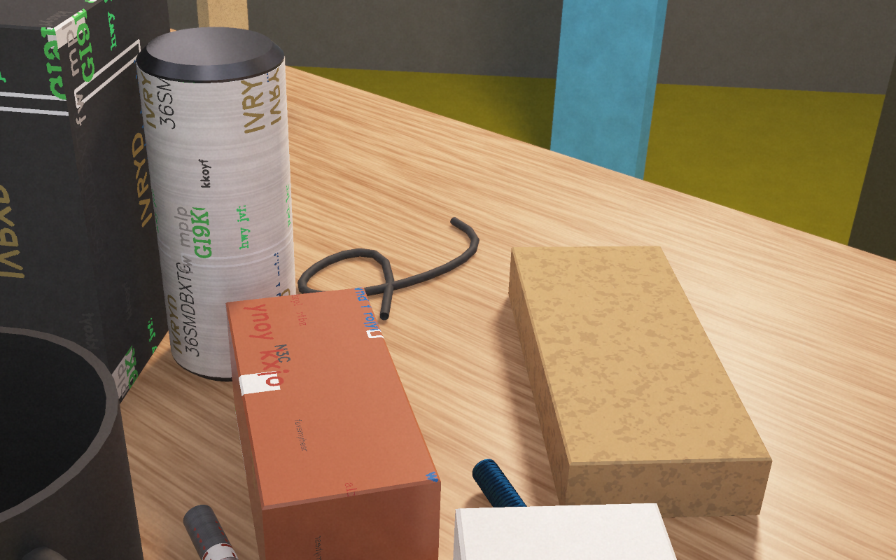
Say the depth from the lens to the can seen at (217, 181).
38.1 centimetres.
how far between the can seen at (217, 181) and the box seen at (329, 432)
11.0 centimetres.
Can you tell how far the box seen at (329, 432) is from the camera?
32.6 centimetres.
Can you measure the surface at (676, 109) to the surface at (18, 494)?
321.0 centimetres.
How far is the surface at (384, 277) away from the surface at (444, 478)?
14.5 centimetres.
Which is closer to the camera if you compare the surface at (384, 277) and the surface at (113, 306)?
The surface at (113, 306).
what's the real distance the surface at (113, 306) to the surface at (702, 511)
23.0 centimetres.
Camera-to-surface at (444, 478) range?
38.4 centimetres.
